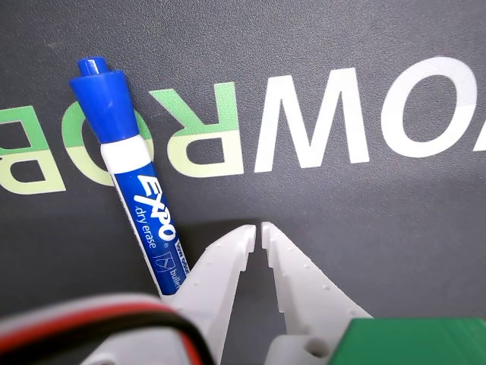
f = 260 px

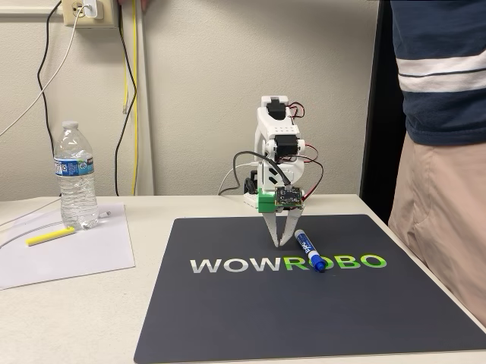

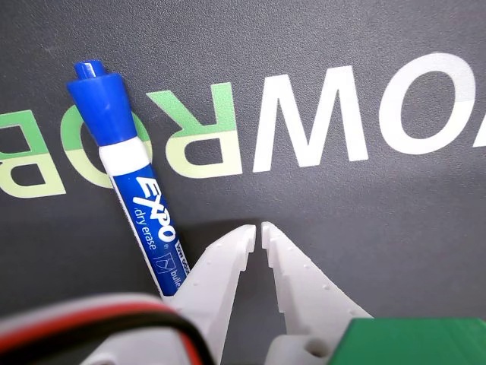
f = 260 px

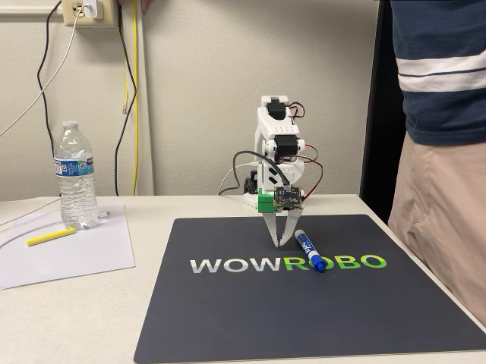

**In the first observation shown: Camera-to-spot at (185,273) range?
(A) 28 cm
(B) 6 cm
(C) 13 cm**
(C) 13 cm

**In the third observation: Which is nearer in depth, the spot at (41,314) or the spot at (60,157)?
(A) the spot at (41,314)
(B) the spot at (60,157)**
(B) the spot at (60,157)

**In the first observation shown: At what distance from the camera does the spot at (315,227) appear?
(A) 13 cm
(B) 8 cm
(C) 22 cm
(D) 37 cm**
(A) 13 cm

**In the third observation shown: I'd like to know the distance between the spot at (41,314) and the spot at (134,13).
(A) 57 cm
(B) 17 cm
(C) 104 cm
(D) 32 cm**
(B) 17 cm

